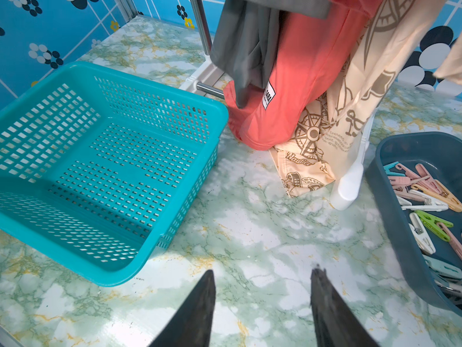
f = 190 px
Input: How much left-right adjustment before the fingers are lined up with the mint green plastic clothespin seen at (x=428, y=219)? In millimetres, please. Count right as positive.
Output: 277
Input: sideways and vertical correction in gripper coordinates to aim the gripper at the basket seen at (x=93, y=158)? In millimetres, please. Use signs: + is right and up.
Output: (-331, -65)
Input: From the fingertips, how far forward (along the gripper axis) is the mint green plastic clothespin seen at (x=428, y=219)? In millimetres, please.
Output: 189
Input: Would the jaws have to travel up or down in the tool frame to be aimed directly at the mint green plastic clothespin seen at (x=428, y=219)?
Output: down
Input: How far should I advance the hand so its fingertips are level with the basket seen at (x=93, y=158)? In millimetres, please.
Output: 289
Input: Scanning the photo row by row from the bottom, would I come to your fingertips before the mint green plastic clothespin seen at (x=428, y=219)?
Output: yes
